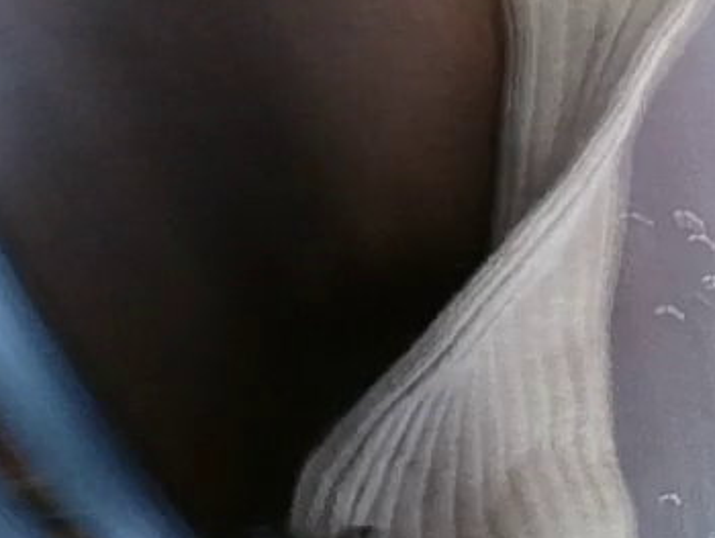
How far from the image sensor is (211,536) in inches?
4.61

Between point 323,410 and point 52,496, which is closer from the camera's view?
point 52,496

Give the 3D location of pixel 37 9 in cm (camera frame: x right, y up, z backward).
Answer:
(-4.7, 3.7, -8.9)

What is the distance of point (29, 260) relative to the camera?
9.5 cm

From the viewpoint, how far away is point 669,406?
177 mm

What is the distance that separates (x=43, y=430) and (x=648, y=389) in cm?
14.4

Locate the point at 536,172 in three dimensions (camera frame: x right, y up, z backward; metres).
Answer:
(0.034, 0.018, -0.129)

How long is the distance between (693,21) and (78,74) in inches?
5.88

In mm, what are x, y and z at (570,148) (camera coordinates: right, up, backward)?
(41, 22, -126)

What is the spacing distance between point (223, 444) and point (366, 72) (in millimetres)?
68

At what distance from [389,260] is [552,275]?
0.030 m

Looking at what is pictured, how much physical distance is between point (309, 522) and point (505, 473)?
1.41 inches

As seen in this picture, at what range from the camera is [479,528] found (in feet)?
0.371

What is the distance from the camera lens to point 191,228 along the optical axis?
0.348ft

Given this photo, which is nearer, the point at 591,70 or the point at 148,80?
the point at 148,80

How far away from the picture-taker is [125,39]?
0.096m

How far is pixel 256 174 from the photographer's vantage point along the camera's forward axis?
0.110 meters

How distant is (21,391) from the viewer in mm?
97

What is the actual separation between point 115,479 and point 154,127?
58mm

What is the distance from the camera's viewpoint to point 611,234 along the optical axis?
143mm
